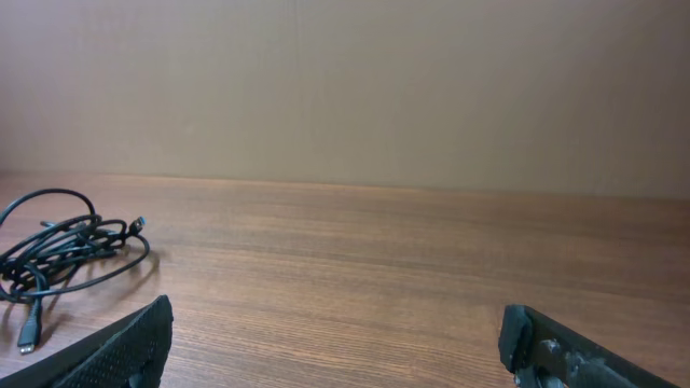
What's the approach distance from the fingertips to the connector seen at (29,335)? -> 0.168 m
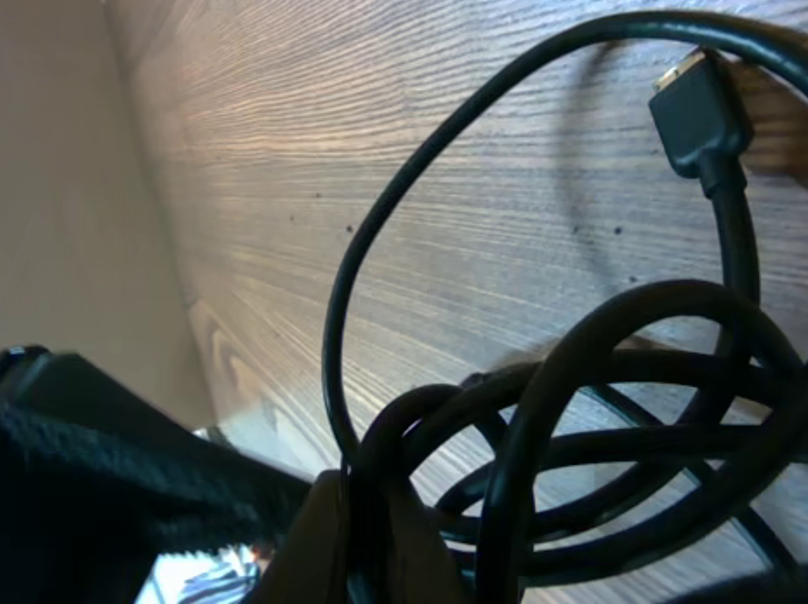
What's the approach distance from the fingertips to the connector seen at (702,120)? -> 0.046 m
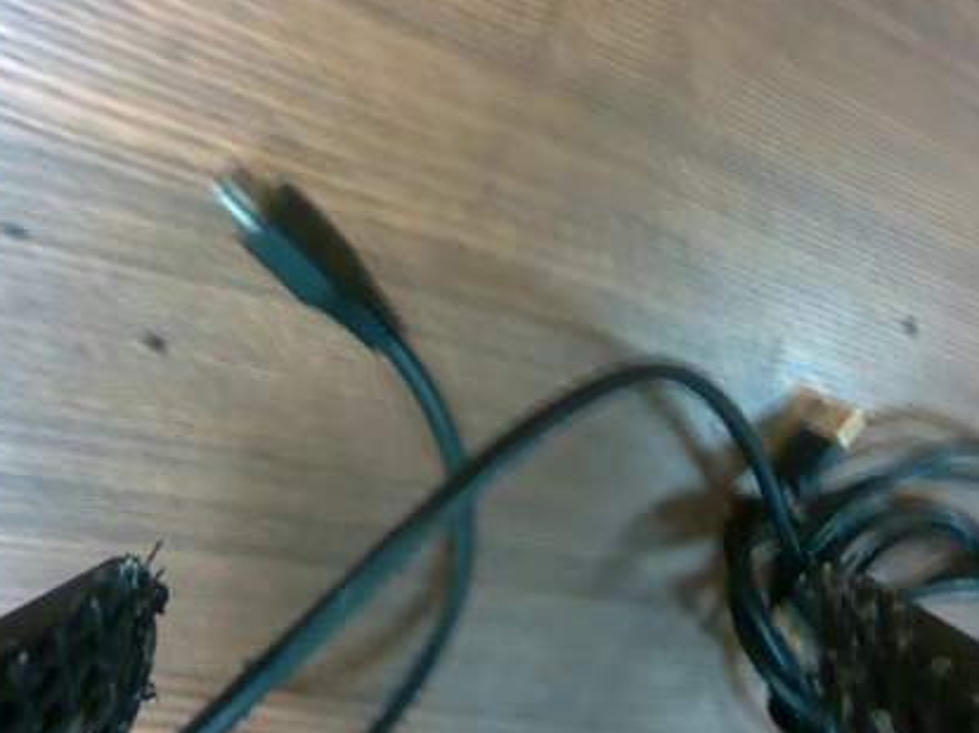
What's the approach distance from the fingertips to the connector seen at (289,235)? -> 0.096 m
